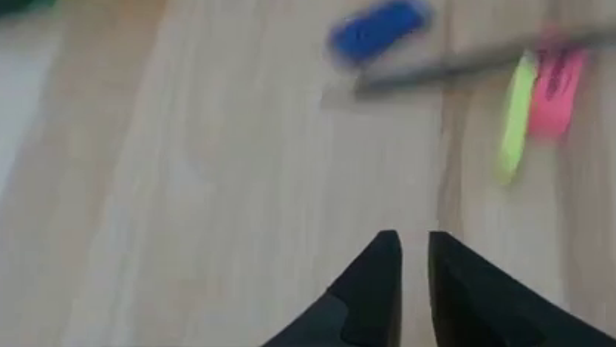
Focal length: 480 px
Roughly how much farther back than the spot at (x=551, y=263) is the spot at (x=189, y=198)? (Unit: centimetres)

3.6cm

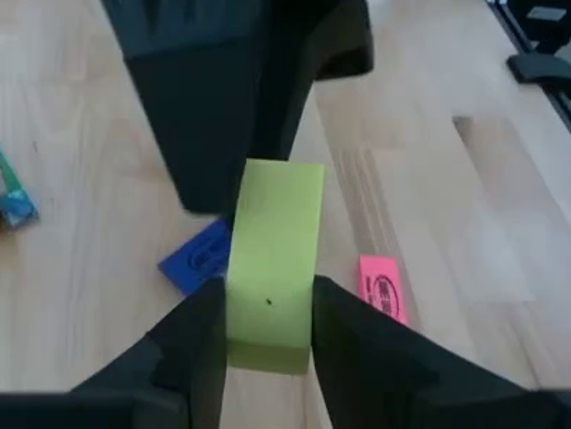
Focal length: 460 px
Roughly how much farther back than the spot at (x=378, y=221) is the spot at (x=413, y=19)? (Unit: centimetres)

12.3cm

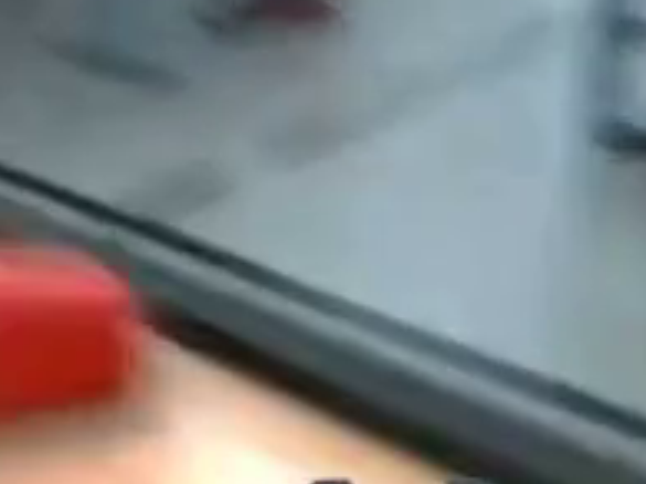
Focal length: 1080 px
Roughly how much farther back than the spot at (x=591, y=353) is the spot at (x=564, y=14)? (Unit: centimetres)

174.5cm

